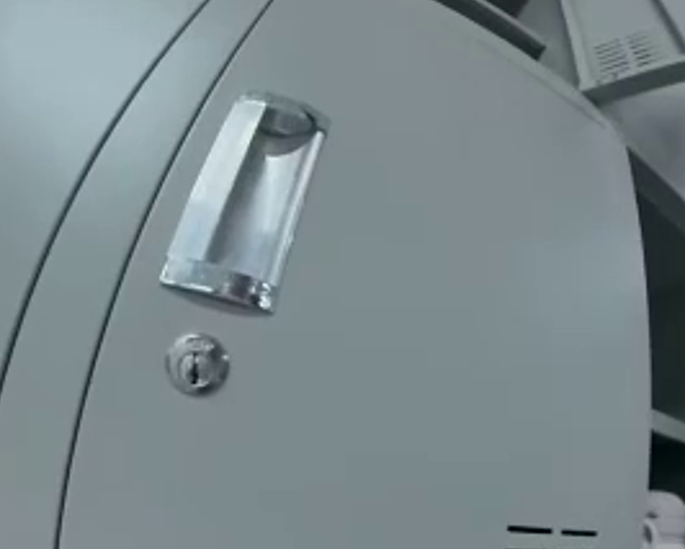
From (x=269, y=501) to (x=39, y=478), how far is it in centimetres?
7.8

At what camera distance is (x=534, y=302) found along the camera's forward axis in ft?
0.623

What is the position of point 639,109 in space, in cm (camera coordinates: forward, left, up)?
(36.7, -30.7, 20.3)

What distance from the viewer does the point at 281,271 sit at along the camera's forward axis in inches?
6.05

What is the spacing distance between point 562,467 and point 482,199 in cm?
14.6

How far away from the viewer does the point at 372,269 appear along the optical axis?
167mm

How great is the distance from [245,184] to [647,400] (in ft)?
0.841

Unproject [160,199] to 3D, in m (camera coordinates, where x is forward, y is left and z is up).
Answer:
(0.153, 0.069, 0.031)

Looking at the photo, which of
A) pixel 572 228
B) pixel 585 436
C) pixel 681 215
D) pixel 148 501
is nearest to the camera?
pixel 148 501

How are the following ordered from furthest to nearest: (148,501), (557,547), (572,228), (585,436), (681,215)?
(681,215) → (572,228) → (585,436) → (557,547) → (148,501)

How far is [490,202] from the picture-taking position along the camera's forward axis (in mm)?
209

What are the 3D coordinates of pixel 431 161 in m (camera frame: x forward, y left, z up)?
(0.206, -0.044, 0.060)

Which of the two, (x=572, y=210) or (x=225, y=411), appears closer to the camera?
(x=225, y=411)

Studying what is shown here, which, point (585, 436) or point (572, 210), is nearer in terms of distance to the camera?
point (585, 436)

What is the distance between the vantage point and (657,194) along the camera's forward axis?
33.0 cm

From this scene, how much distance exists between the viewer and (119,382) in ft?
0.393

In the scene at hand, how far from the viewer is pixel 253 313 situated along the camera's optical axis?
0.472ft

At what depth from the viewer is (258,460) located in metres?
0.121

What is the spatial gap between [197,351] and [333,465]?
63 mm

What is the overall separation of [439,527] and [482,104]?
245 millimetres

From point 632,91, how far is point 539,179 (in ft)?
0.578

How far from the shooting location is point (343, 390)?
140mm

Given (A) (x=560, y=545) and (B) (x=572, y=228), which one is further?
(B) (x=572, y=228)
